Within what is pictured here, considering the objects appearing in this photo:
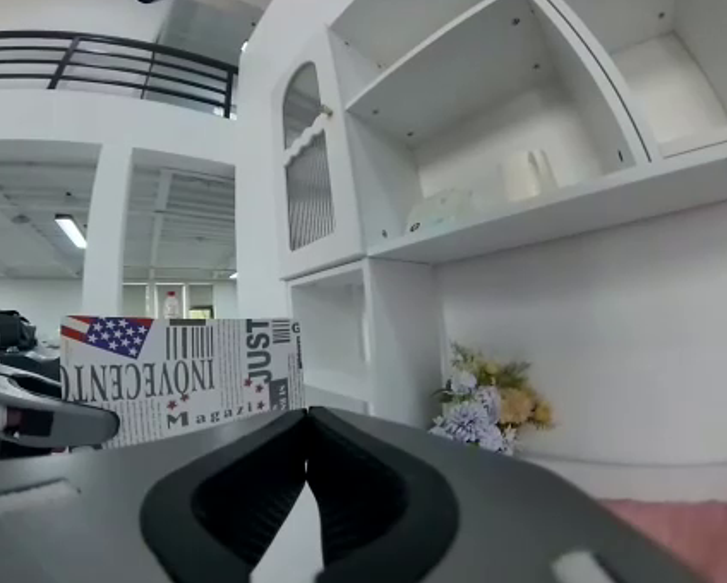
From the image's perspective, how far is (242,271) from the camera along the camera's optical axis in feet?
5.008

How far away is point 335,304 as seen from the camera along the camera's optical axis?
745 mm

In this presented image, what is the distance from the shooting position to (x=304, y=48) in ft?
1.838

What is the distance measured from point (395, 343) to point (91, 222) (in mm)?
1804

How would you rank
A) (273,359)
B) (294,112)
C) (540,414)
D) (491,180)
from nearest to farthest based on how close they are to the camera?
(273,359)
(540,414)
(491,180)
(294,112)

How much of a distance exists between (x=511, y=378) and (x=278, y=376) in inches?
19.43

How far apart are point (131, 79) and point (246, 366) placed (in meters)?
2.763

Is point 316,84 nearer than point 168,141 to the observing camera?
Yes

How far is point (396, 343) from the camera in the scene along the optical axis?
0.498m

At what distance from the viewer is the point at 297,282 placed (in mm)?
632

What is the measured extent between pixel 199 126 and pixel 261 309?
1500mm

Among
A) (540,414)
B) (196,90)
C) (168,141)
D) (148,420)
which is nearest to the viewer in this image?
(148,420)

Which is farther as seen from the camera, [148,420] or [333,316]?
[333,316]

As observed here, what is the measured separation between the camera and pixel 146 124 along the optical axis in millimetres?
1208

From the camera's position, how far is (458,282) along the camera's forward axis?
23.85 inches

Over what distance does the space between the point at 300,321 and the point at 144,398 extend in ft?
1.654

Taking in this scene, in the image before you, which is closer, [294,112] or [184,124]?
[294,112]

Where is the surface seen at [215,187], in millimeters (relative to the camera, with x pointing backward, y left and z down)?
(-2148, 1417, -1031)

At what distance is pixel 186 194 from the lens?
6.901ft

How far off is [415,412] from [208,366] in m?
0.442

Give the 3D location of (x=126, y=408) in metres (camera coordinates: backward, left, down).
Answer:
(-0.144, 0.187, 0.098)

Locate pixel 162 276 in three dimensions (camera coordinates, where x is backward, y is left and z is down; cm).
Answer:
(-302.0, 287.5, -20.9)

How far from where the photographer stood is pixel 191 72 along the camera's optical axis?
5.059 ft
